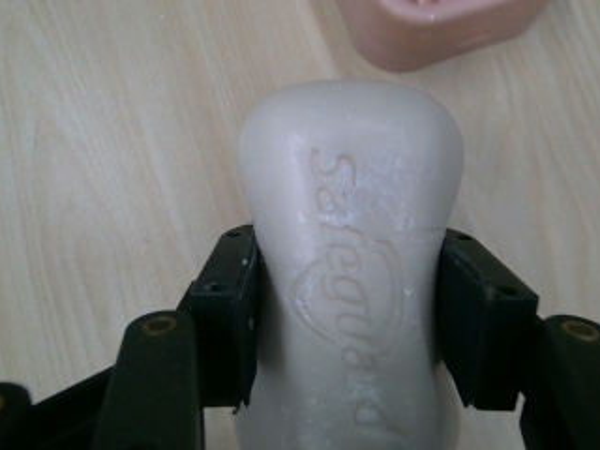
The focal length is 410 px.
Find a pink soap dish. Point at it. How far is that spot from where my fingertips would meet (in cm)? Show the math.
Where the fingertips would meet: pixel (335, 248), depth ≈ 11.2 cm
Pink soap dish: pixel (409, 32), depth ≈ 14.7 cm
Forward = object depth − fingertip depth = 14.7 − 11.2 = 3.5 cm
Right of the fingertips ≈ 3.0 cm
Down from the fingertips ≈ -7.6 cm
Distance = √(forward² + right² + down²) = √(3.5² + 3.0² + (-7.6)²) = 8.9 cm
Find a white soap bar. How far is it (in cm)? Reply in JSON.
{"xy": [351, 156], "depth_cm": 7.0}
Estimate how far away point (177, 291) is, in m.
0.160
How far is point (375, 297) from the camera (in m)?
0.068
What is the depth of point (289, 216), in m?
0.071
